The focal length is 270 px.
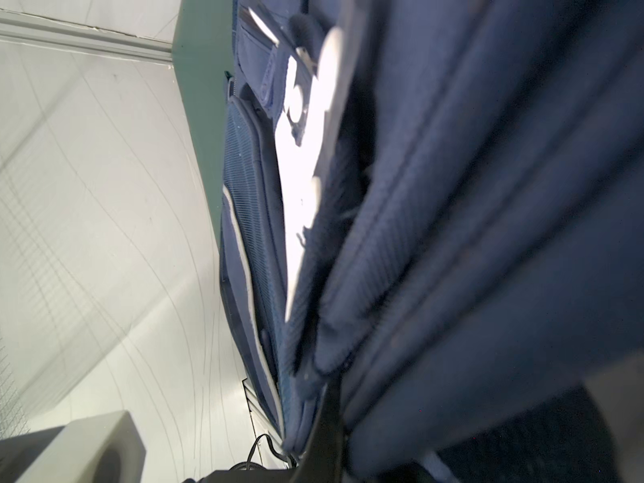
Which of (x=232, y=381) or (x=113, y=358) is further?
(x=232, y=381)

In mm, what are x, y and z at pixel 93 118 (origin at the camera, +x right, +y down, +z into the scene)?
(-419, -212, 529)

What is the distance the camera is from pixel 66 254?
0.494 meters

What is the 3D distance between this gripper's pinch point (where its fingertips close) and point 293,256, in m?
0.049

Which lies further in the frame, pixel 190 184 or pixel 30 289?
pixel 190 184

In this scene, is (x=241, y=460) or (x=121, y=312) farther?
(x=241, y=460)

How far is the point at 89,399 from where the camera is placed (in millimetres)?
490

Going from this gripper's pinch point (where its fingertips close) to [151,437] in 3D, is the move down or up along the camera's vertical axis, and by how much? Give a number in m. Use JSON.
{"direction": "down", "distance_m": 0.295}

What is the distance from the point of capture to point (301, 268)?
9.5 cm

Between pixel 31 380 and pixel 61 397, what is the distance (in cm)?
4.8

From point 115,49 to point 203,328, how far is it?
0.537 m

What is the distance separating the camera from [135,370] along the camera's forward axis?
532 mm

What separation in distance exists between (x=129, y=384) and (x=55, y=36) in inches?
22.93

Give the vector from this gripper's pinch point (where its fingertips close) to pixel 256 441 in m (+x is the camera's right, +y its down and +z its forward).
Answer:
(-0.146, 0.352, 0.502)

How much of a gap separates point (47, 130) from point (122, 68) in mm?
171

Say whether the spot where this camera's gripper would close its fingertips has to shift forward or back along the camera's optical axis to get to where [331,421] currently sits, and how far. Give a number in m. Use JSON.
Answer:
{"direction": "back", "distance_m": 0.023}

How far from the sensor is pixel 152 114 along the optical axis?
57.9cm

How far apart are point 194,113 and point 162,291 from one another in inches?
13.13

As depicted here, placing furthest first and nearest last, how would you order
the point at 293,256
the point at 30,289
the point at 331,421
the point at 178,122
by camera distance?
the point at 178,122 → the point at 30,289 → the point at 293,256 → the point at 331,421

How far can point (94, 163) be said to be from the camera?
0.524 metres

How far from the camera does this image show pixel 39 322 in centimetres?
46.6

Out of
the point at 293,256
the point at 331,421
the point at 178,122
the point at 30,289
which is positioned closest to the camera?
the point at 331,421

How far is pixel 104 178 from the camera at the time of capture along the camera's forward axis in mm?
530

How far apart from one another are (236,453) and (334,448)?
71.6 cm

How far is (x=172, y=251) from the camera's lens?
0.578 m

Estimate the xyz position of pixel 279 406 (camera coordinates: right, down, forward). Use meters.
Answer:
(-0.023, 0.087, 0.157)

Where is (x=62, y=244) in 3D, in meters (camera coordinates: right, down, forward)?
(-0.440, 0.004, 0.492)
